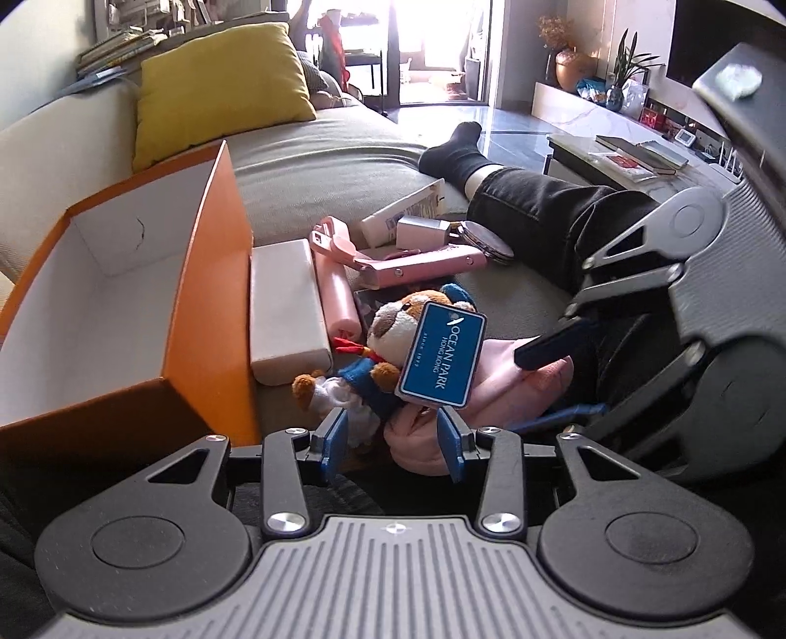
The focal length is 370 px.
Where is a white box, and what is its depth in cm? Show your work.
Pixel: (285, 305)
Edges: (249, 320), (321, 305)
Apparent size = √((321 − 249)² + (320 − 305)²) = 74 px
Actual size ≈ 5.7 cm
Depth = focal length × actual size ÷ apparent size = 370 × 5.7 ÷ 74 = 28.5 cm
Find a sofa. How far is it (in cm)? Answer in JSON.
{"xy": [320, 167], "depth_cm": 50.6}
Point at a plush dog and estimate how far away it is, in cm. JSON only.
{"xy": [393, 344], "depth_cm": 21.6}
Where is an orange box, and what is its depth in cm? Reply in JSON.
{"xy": [216, 275], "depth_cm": 21.0}
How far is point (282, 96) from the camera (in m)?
0.635
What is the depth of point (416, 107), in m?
2.088
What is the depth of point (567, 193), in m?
0.320
